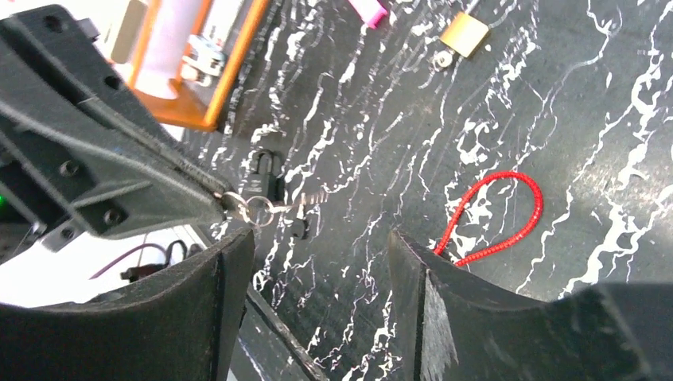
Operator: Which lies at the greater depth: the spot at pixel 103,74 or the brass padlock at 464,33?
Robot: The brass padlock at 464,33
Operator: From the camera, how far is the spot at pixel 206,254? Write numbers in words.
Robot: Eleven centimetres
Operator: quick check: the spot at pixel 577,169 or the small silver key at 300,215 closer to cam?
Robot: The spot at pixel 577,169
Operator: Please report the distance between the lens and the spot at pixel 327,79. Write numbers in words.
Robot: Forty-six centimetres
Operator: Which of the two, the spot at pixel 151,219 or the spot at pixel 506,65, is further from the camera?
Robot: The spot at pixel 506,65
